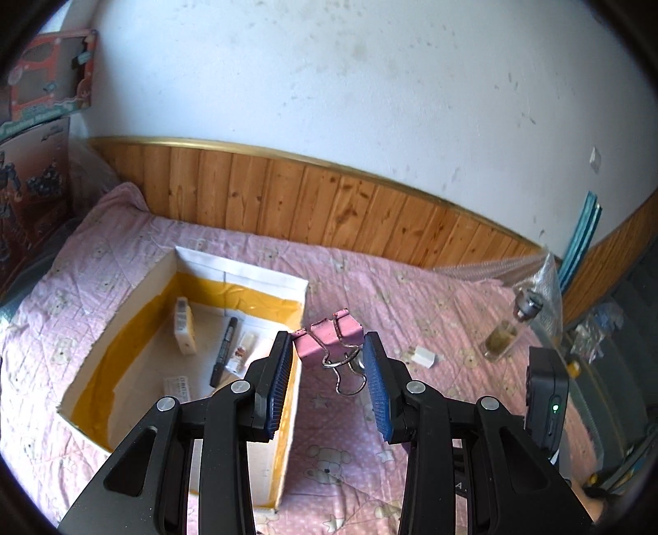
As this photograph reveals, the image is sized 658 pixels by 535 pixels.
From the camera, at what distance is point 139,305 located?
0.269 meters

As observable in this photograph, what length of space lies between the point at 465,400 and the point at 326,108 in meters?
0.686

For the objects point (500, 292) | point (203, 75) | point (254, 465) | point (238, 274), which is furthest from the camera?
point (500, 292)

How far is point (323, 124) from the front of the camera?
0.522 m

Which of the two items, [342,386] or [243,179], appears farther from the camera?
[243,179]

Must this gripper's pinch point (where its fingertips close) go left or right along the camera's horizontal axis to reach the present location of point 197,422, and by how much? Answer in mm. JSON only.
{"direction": "left", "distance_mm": 40}

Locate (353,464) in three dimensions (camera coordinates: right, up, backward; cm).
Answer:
(3.8, -25.5, -26.7)

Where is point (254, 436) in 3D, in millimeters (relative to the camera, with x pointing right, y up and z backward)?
(-22, -50, -65)

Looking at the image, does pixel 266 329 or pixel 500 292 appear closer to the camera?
pixel 266 329

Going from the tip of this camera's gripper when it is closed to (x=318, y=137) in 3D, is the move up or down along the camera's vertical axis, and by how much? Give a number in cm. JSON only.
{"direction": "up", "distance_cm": 35.5}

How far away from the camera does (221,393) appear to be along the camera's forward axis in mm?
72

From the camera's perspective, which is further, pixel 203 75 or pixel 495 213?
pixel 495 213

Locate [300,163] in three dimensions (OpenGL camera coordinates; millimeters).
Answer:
(-60, 263, -569)

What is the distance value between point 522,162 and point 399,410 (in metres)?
0.861

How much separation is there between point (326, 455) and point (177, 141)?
2.379 ft

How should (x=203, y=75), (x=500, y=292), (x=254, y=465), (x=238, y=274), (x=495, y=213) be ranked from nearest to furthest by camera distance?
(x=254, y=465) → (x=238, y=274) → (x=203, y=75) → (x=495, y=213) → (x=500, y=292)

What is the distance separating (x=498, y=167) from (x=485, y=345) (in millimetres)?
507

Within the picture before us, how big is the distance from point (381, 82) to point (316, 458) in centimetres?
72.3

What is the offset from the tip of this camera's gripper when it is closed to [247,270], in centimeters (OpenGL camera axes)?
(-11.4, 3.9, -23.0)

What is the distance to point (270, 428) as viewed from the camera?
66 millimetres

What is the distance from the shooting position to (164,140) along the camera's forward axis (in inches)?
19.46

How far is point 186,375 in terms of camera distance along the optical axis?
12.05 inches

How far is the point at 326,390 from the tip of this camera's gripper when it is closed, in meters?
0.271

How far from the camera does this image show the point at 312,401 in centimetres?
33.7

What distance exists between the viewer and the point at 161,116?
0.458m

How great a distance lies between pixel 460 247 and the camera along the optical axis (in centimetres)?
72.6

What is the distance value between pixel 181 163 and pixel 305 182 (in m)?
0.334
